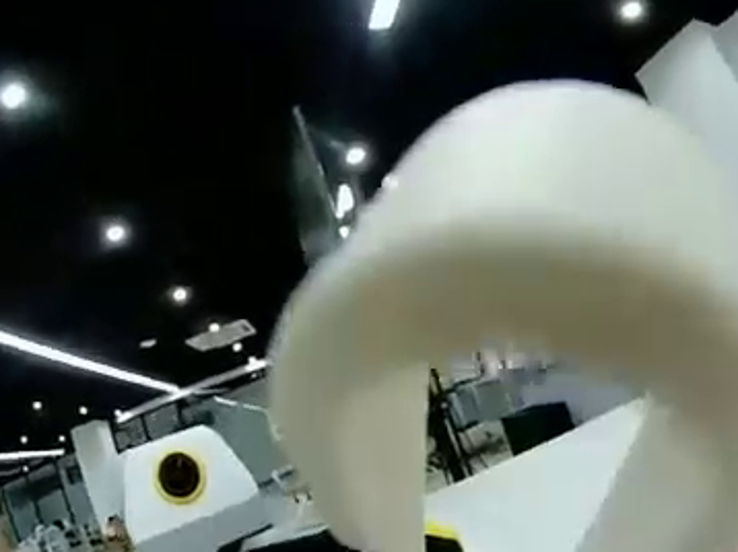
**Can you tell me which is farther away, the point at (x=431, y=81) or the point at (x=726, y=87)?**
It would be the point at (x=431, y=81).

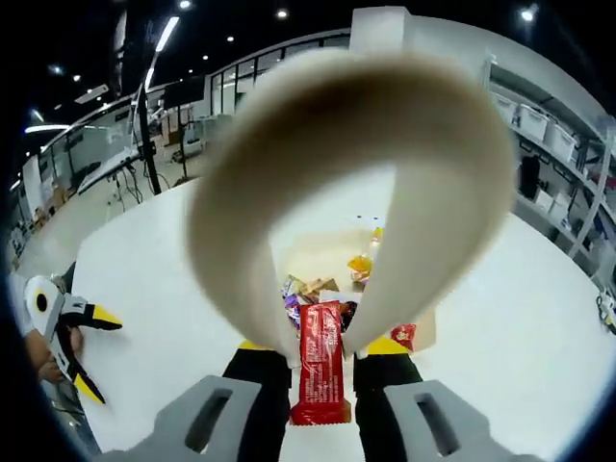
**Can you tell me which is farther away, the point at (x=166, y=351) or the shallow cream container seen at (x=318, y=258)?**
It would be the shallow cream container seen at (x=318, y=258).

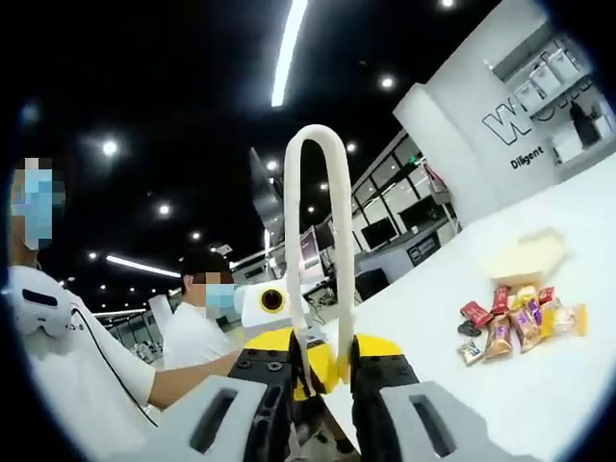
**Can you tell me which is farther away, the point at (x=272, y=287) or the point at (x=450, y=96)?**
It would be the point at (x=450, y=96).

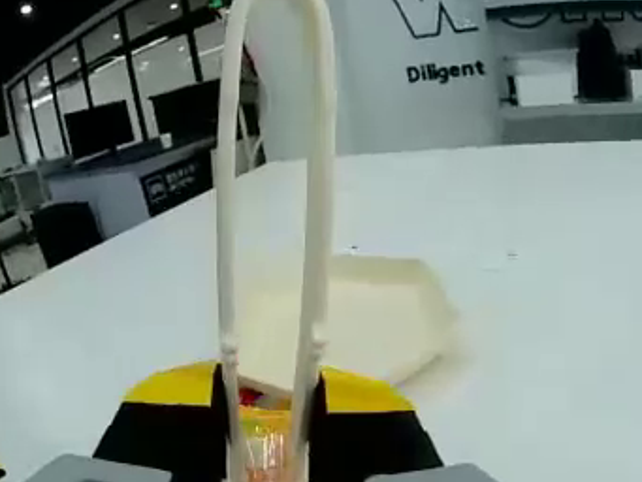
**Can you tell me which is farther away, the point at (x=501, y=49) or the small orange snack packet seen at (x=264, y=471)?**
It would be the point at (x=501, y=49).

